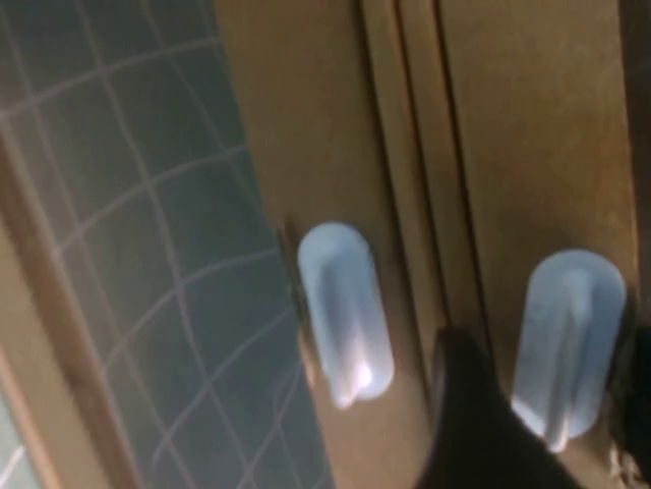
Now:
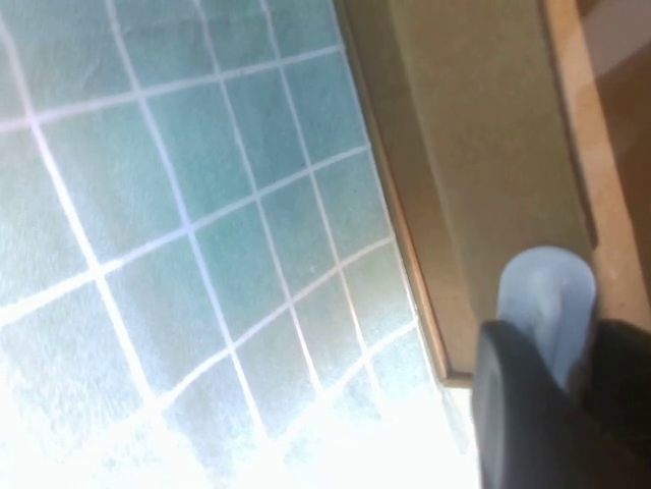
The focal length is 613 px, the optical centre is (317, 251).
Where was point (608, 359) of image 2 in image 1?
on the gripper
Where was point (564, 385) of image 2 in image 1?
on the gripper
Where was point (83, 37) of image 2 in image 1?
out of view
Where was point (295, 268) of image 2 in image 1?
out of view
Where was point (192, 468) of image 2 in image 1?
out of view
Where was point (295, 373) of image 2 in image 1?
out of view
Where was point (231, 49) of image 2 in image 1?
out of view
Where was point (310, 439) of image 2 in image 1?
out of view
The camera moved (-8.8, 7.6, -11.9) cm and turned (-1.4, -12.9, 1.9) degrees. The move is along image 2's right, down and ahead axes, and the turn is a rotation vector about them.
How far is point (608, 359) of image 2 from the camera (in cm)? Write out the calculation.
Match in image 1: it moves with the camera, so can't triangulate
Depth by eye ≈ 10.3 cm
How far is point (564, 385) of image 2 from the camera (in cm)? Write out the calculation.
Match in image 1: it moves with the camera, so can't triangulate
Depth by eye ≈ 8.9 cm
